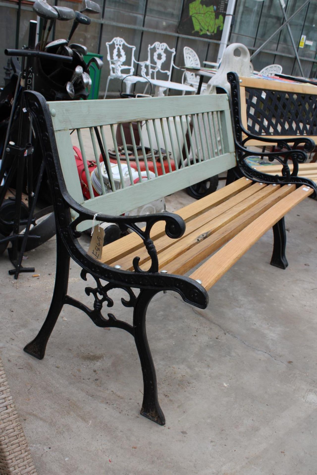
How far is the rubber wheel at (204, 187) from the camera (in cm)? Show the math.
Edges: (186, 193), (218, 179)
True span: about 35.6 cm
Span in pixels = sqrt((218 - 186)^2 + (193 - 179)^2) = 35 px
Focal length: about 450 px
Distance from the camera = focal length * true span / span in pixels = 450 * 35.6 / 35 = 457.7 cm
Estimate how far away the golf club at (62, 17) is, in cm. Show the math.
Edges: (75, 12), (40, 47)
True span: about 28.3 cm
Span in pixels = sqrt((75 - 40)^2 + (47 - 12)^2) = 49 px
Distance from the camera = focal length * true span / span in pixels = 450 * 28.3 / 49 = 259.9 cm
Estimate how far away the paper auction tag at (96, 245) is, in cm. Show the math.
Edges: (100, 226), (94, 258)
True span: about 13.3 cm
Span in pixels = sqrt((100 - 94)^2 + (258 - 226)^2) = 33 px
Distance from the camera = focal length * true span / span in pixels = 450 * 13.3 / 33 = 181.4 cm
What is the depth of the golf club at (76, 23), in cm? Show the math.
Edges: (77, 11), (68, 43)
True span: about 19.6 cm
Span in pixels = sqrt((77 - 68)^2 + (43 - 11)^2) = 33 px
Distance from the camera = focal length * true span / span in pixels = 450 * 19.6 / 33 = 267.3 cm
